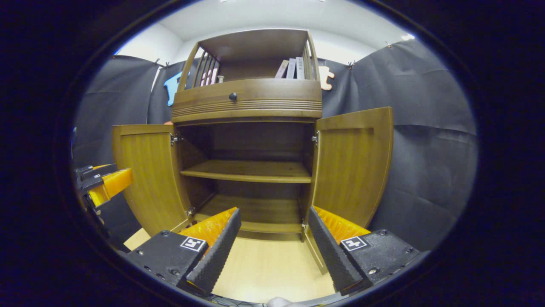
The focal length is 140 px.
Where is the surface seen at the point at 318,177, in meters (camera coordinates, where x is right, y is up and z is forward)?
(0.141, -0.072, 0.403)

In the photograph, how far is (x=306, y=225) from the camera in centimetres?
47.8

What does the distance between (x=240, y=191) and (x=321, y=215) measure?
0.827 m

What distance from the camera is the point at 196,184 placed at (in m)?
0.628

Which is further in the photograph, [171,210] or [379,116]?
[171,210]

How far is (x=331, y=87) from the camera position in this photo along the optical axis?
899 mm

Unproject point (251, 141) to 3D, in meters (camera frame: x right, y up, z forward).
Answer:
(-0.133, 0.102, 0.806)

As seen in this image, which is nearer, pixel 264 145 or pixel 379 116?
pixel 379 116

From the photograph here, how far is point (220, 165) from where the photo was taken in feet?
2.039

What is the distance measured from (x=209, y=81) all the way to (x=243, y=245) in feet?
3.254

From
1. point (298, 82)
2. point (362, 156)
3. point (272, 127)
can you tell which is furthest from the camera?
point (272, 127)

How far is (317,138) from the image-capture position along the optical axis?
39.8 cm

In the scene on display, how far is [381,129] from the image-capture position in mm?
148

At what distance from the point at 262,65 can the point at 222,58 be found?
0.907 ft

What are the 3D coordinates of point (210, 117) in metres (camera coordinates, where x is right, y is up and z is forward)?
(-0.208, 0.147, 0.400)

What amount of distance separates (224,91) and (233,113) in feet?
0.325

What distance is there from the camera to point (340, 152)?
0.912 ft

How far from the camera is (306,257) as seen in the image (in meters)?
0.407

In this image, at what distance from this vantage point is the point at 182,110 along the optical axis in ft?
1.314

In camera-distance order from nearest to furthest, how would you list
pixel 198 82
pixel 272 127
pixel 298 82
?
1. pixel 298 82
2. pixel 198 82
3. pixel 272 127

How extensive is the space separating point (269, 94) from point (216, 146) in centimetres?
57.2

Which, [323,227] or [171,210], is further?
[171,210]

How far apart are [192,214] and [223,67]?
1022 millimetres
